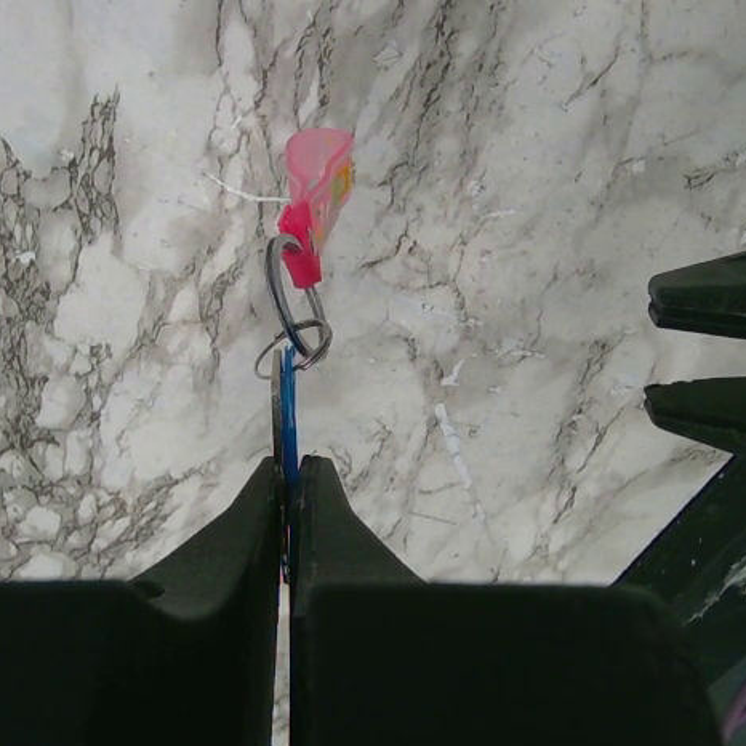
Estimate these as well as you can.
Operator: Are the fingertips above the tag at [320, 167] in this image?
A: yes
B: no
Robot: B
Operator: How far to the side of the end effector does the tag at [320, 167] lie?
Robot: Right: 7 mm
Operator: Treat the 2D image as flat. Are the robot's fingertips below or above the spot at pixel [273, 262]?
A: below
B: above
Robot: A
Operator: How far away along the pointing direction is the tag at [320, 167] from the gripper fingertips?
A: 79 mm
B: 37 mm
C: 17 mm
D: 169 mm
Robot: D
